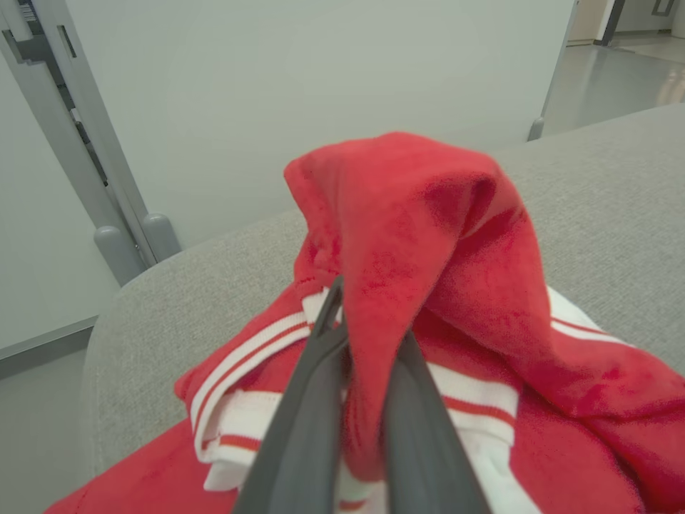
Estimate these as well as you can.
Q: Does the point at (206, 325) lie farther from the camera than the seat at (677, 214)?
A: nope
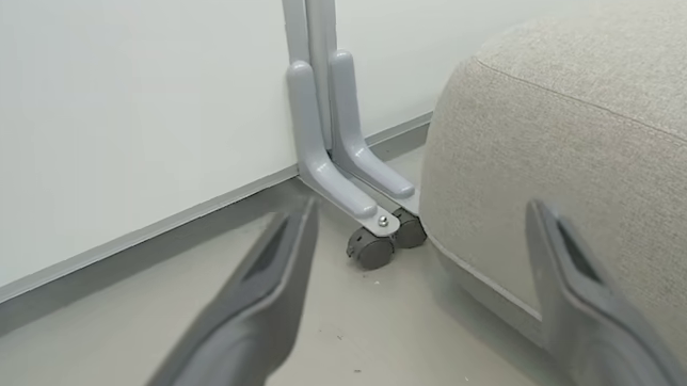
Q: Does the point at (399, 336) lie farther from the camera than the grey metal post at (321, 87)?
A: nope
